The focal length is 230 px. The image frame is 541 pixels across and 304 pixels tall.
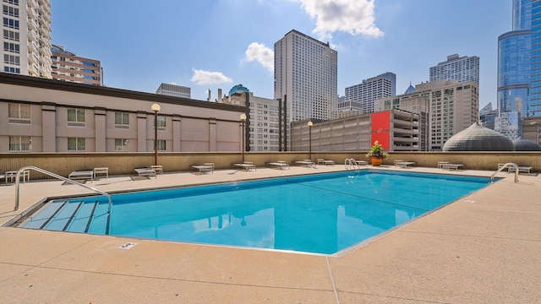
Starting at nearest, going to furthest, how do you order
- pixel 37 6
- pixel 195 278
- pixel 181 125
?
pixel 195 278 → pixel 181 125 → pixel 37 6

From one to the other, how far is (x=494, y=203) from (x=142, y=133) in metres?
26.8

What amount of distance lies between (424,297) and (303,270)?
1.26 meters

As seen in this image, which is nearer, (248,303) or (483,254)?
(248,303)

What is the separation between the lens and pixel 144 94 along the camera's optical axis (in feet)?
78.9

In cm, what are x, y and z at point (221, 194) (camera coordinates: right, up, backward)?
(-217, -191, -1005)

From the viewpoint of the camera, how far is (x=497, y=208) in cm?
595

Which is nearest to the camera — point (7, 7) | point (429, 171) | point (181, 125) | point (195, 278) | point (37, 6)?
point (195, 278)

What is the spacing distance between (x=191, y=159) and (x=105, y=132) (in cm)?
1229

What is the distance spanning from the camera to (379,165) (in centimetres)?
2064

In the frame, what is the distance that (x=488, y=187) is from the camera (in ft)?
30.5

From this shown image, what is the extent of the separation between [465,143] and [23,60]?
7557cm

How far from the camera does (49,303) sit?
2156mm

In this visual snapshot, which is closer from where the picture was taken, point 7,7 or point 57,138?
point 57,138

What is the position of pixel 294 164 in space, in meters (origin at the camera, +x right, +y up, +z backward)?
(2.28, -1.16, -21.27)

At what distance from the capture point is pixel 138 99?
78.1 feet

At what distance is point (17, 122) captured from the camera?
741 inches

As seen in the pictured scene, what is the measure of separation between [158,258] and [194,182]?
789cm

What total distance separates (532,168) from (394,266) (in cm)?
1940

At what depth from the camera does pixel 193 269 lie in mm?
2805

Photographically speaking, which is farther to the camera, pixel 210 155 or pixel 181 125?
pixel 181 125

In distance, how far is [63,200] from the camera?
7.43 meters

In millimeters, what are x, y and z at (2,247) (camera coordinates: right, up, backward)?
(-4161, -1492, -3500)
